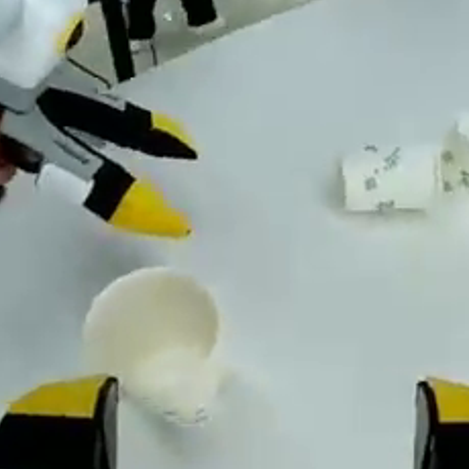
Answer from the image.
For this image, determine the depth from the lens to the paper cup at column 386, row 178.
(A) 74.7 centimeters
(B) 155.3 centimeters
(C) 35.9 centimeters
(C) 35.9 centimeters
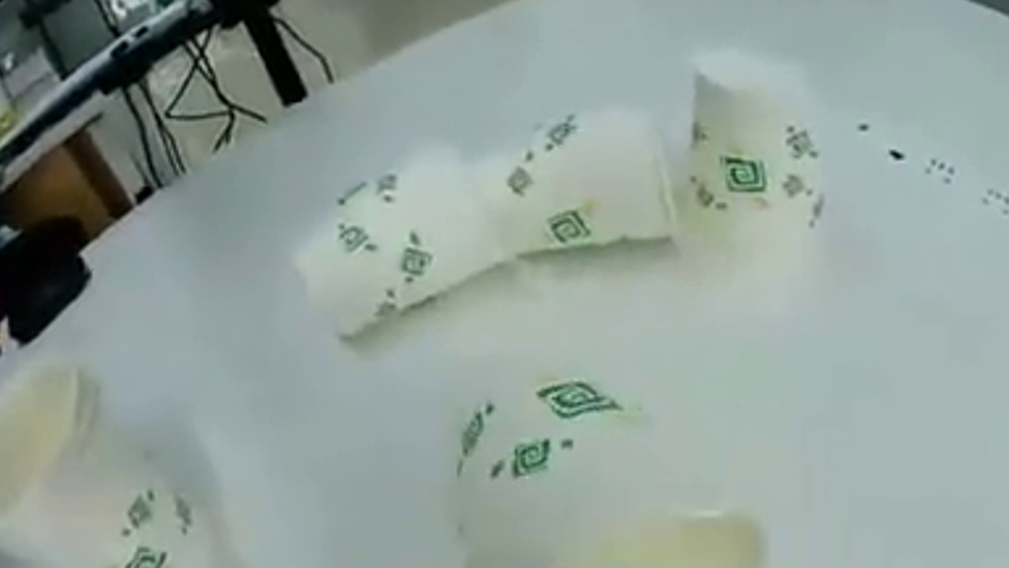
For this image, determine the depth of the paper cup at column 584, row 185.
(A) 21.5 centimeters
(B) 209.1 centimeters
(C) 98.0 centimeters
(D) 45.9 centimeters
(A) 21.5 centimeters
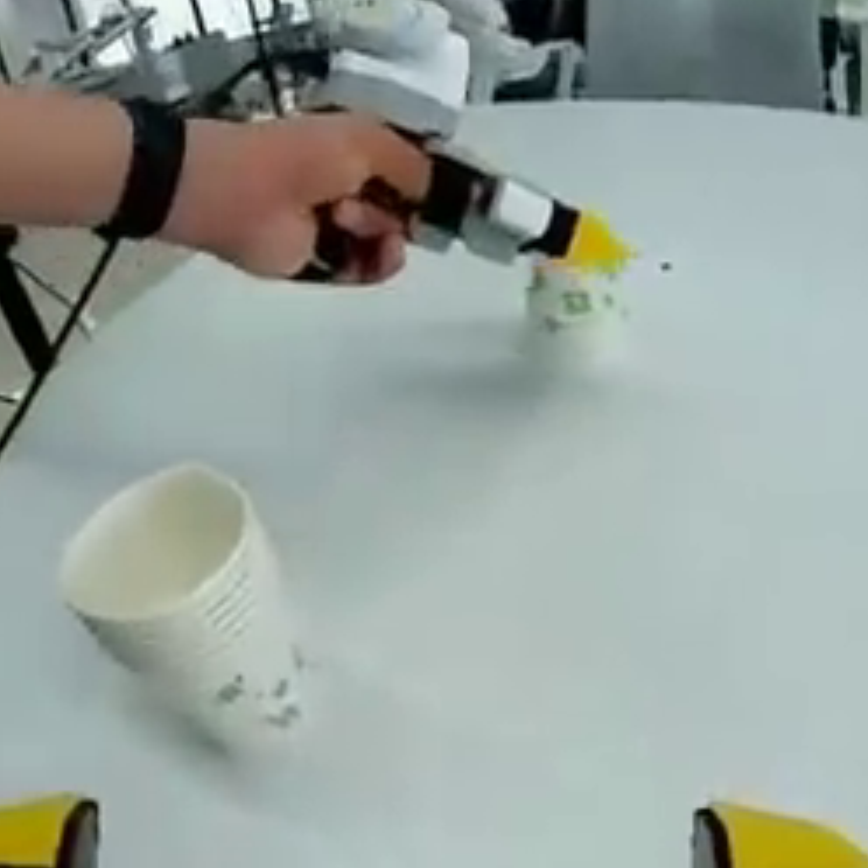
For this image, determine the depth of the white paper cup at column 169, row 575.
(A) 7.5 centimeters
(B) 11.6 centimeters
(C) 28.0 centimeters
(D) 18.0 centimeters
(C) 28.0 centimeters
